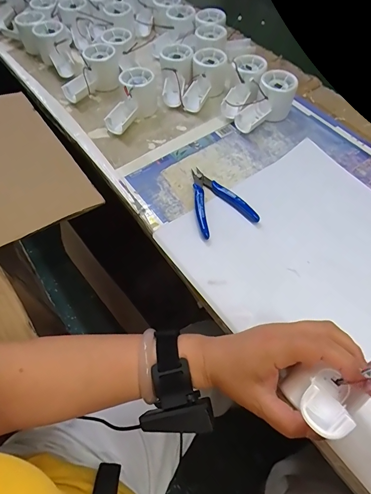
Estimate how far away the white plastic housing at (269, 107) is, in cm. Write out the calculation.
Edge pixels: (288, 71), (246, 133)
True span ≈ 11.9 cm
Span in the image = sqrt((288 - 246)^2 + (133 - 71)^2) = 75 px
Focal length ≈ 330 px
Distance from the camera = focal length * true span / span in the image = 330 * 11.9 / 75 = 52.4 cm
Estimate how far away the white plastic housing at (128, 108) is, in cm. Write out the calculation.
Edge pixels: (143, 67), (120, 135)
True span ≈ 11.6 cm
Span in the image = sqrt((143 - 120)^2 + (135 - 67)^2) = 72 px
Distance from the camera = focal length * true span / span in the image = 330 * 11.6 / 72 = 53.2 cm
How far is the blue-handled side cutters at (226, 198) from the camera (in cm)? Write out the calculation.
Edge pixels: (192, 169), (259, 221)
True span ≈ 11.7 cm
Span in the image = sqrt((259 - 192)^2 + (221 - 169)^2) = 85 px
Distance from the camera = focal length * true span / span in the image = 330 * 11.7 / 85 = 45.4 cm
